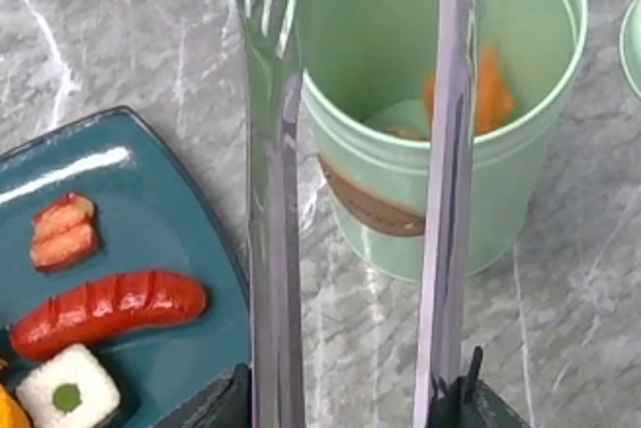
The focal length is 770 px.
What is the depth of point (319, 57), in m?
0.30
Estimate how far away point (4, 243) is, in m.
0.40
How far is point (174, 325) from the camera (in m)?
0.38
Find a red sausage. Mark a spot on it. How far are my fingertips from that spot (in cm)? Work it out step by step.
Where the fingertips would meet: pixel (353, 391), depth ≈ 14.9 cm
Red sausage: pixel (110, 305), depth ≈ 36.2 cm
Ahead = object depth - fingertip depth = 36.2 - 14.9 = 21.3 cm
Right of the fingertips ≈ -12.4 cm
Down from the fingertips ≈ -1.5 cm
Distance = √(ahead² + right² + down²) = √(21.3² + (-12.4)² + (-1.5)²) = 24.7 cm
